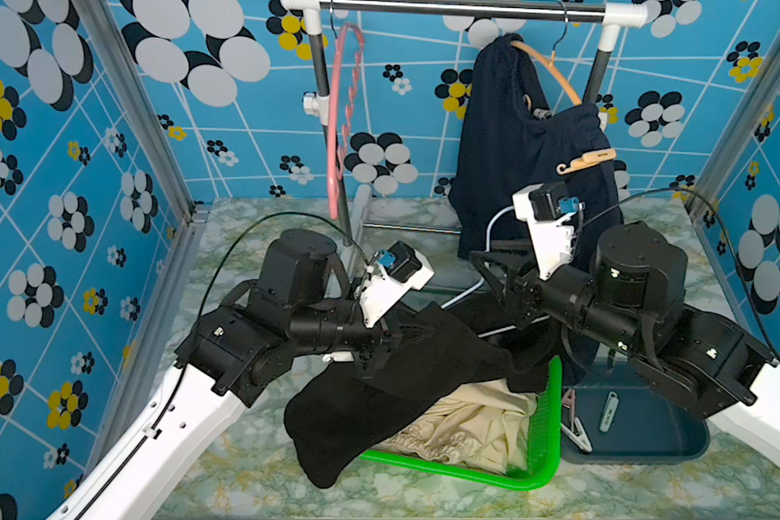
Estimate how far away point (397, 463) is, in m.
0.774
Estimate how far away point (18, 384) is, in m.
0.750
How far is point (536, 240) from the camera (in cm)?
53.0
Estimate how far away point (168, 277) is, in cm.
116.2
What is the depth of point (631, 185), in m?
1.216
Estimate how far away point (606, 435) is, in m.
0.887
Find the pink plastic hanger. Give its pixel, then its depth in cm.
(333, 180), 70.9 cm
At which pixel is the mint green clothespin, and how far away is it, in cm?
(610, 412), 89.0 cm
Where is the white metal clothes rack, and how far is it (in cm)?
(352, 199), 119.1 cm
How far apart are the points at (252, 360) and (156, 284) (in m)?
0.809
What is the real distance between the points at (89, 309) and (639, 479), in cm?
95.7
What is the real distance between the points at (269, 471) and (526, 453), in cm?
41.7
